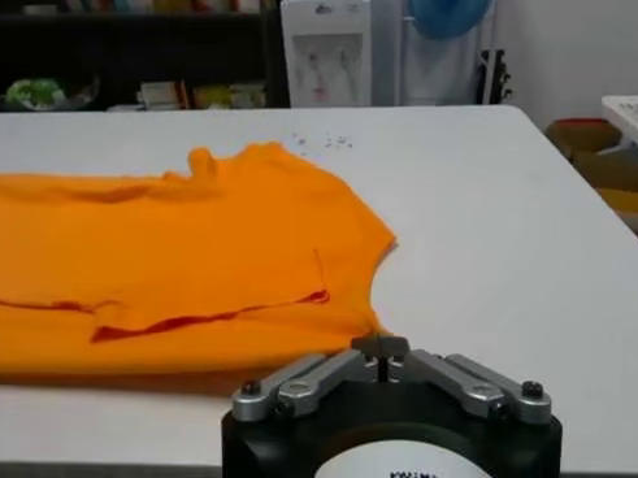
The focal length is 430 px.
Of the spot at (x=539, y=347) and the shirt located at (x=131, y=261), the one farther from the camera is the shirt located at (x=131, y=261).
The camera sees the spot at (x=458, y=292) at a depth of 331 mm.
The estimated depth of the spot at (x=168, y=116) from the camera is 736 mm.
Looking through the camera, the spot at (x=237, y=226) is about 425 mm away.
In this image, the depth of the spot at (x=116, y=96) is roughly 2026 mm.
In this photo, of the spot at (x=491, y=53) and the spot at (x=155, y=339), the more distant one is the spot at (x=491, y=53).
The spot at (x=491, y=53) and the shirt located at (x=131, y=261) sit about 1515 mm from each other.
